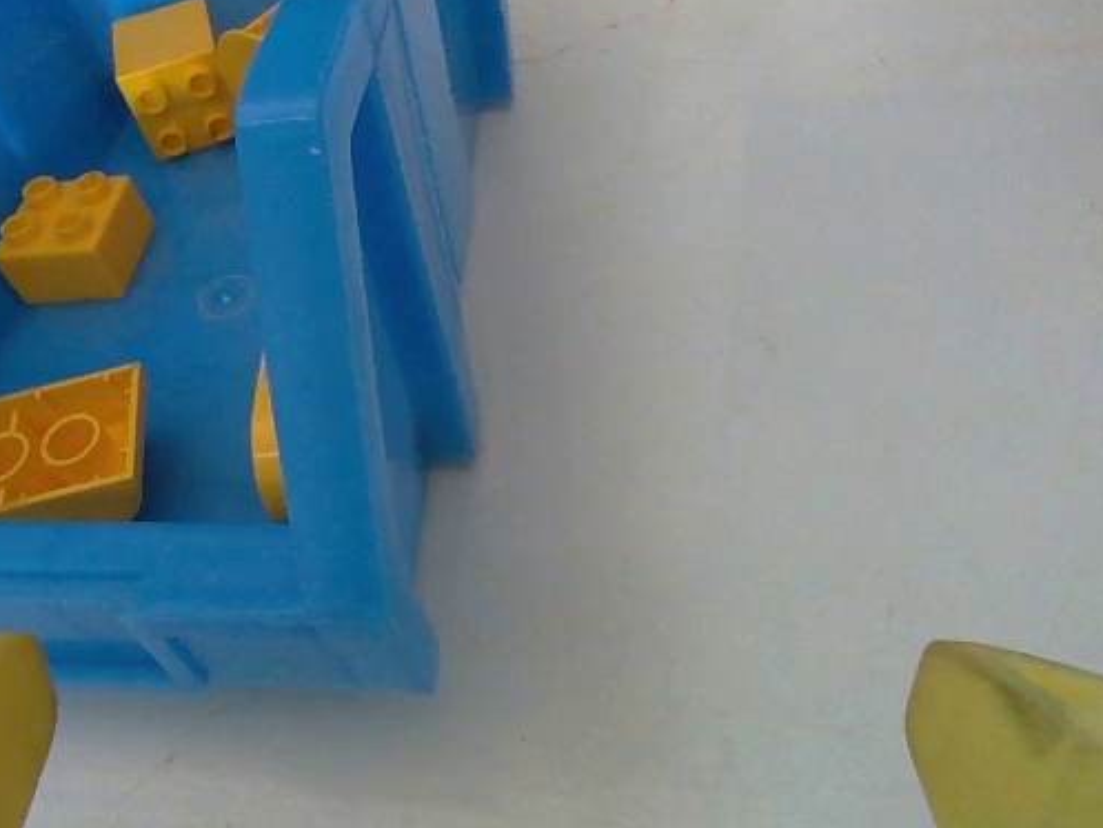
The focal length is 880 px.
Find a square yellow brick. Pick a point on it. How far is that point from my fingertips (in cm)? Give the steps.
Where the fingertips would meet: at (483, 680), depth: about 9.4 cm
Square yellow brick: at (176, 92), depth: about 27.2 cm
Ahead = object depth - fingertip depth = 27.2 - 9.4 = 17.8 cm
Right of the fingertips: about -9.3 cm
Down from the fingertips: about -12.0 cm
Distance = sqrt(ahead^2 + right^2 + down^2) = sqrt(17.8^2 + (-9.3)^2 + (-12.0)^2) = 23.4 cm
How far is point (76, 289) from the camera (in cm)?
24.6
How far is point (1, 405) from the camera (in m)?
0.196
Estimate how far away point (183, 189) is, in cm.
27.6
